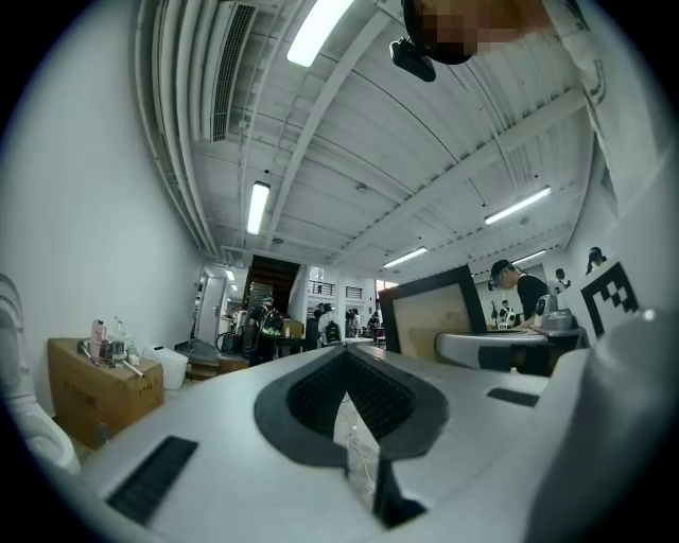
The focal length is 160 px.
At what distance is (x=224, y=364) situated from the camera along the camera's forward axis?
2349 millimetres

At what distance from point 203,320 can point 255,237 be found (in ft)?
9.989

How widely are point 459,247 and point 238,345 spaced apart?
5600mm

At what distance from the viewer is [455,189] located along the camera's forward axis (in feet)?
6.130

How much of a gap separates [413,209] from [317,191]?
137.6cm

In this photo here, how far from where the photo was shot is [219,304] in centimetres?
384.9

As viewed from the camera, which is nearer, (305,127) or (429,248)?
(305,127)

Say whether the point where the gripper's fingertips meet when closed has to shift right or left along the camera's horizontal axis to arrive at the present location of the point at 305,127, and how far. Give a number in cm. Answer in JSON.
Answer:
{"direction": "left", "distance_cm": 34.6}

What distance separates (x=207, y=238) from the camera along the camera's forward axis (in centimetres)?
262.1

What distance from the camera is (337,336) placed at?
8.898ft

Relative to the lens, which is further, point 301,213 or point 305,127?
point 301,213

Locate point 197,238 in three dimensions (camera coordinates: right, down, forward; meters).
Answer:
(-2.905, -0.630, 2.545)

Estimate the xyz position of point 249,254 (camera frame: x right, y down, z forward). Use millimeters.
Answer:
(-2323, -387, 3676)

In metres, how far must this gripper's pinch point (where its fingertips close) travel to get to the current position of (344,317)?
4.051

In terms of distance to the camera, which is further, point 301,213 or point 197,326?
point 197,326

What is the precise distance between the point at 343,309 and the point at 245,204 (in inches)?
124.11

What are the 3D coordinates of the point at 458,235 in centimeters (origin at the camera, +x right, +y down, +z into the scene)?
(248.8, -72.1, 298.1)

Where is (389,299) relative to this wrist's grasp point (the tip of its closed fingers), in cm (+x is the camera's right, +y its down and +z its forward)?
(5.1, -1.6, 8.4)

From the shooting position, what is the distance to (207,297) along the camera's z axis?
3848 mm

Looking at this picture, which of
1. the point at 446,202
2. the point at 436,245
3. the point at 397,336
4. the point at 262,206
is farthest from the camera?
the point at 436,245

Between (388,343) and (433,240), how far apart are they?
3.658m

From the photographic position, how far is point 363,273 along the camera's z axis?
4788 millimetres

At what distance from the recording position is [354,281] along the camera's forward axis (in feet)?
17.244

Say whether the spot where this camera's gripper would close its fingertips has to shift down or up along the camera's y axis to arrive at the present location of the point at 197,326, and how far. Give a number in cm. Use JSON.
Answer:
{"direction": "down", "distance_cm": 156.3}

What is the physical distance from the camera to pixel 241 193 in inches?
78.80

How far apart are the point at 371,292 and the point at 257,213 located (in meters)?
4.325

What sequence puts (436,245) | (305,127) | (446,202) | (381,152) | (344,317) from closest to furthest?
(305,127), (381,152), (446,202), (436,245), (344,317)
